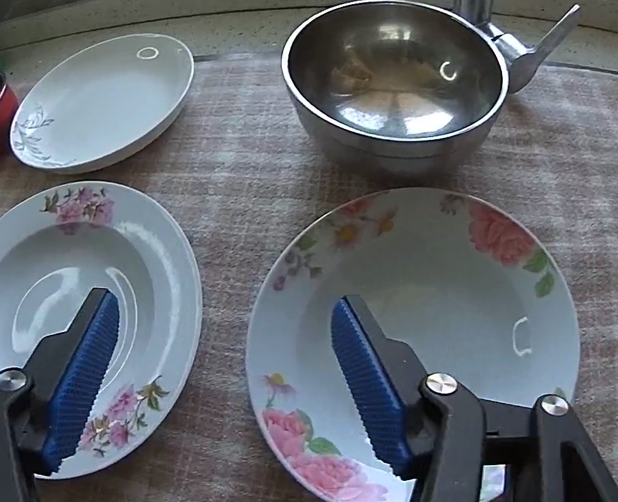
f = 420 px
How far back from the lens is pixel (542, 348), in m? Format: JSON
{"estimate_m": 0.205}

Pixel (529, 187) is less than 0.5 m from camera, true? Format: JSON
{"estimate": true}

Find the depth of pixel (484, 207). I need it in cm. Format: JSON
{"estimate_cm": 23.5}

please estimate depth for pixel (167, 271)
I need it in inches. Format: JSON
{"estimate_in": 9.2}

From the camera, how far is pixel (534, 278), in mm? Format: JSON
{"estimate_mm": 220}

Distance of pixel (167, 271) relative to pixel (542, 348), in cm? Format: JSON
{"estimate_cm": 22.0}

